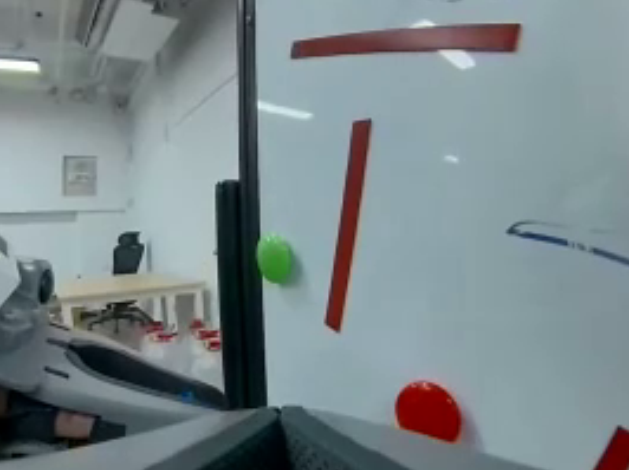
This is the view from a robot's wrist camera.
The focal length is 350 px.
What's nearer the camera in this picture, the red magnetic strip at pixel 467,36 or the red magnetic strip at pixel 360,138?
The red magnetic strip at pixel 467,36.

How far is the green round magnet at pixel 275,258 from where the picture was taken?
21 centimetres.

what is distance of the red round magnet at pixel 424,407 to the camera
13 centimetres.

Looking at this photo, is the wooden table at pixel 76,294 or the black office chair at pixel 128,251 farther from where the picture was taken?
The black office chair.

